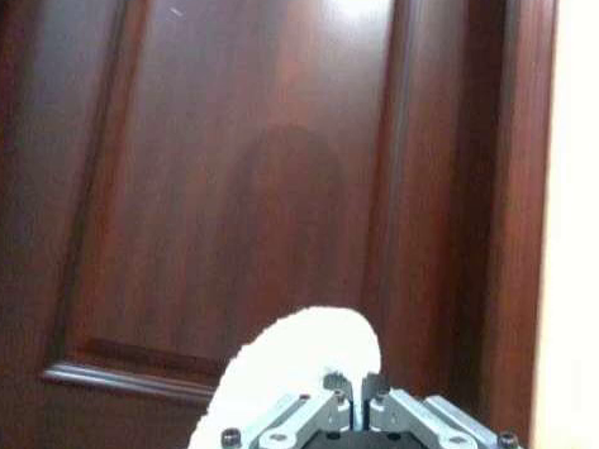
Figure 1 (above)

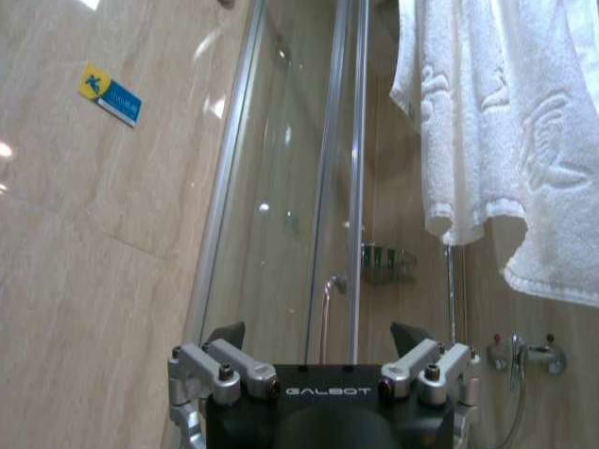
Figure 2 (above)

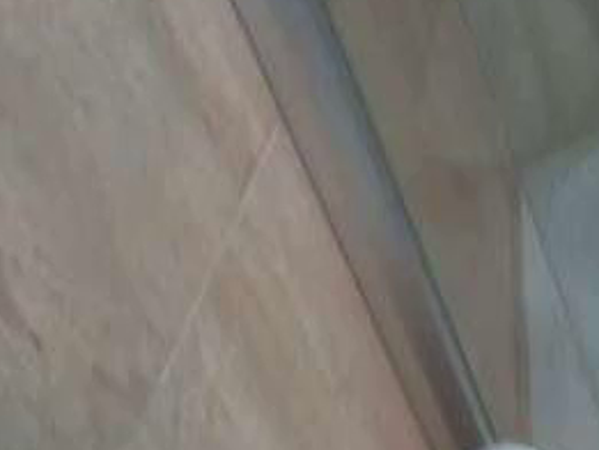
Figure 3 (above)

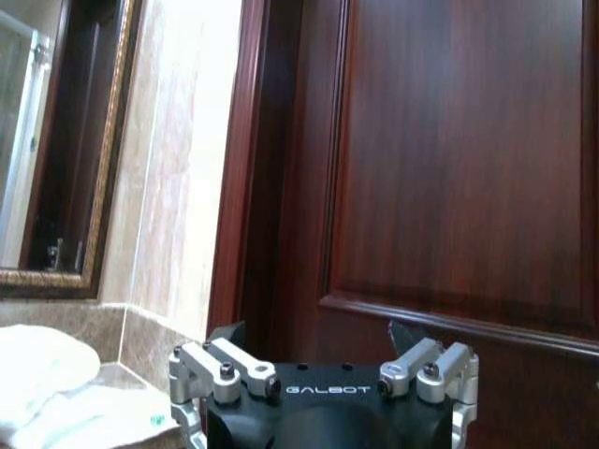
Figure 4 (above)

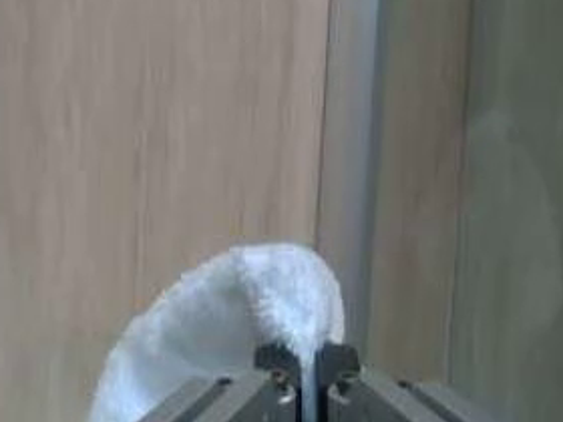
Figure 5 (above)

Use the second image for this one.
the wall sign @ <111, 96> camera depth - 716 millimeters
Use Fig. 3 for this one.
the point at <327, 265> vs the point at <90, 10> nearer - the point at <90, 10>
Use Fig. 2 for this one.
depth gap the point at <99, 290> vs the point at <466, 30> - 159 millimeters
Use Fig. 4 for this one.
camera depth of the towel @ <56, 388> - 524 millimeters
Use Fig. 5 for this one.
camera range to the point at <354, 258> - 553 millimeters
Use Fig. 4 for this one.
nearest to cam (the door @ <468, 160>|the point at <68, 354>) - the door @ <468, 160>
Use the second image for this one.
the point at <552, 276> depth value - 402 millimeters
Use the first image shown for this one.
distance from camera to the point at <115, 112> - 617 millimeters
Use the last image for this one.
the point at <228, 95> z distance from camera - 375 millimeters
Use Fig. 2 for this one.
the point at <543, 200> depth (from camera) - 423 millimeters
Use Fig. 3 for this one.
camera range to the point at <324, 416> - 428 millimeters
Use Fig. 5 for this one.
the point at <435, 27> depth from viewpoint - 535 millimeters
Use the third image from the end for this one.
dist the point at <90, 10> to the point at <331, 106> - 177 millimeters
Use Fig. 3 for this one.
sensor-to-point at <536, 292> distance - 522 millimeters
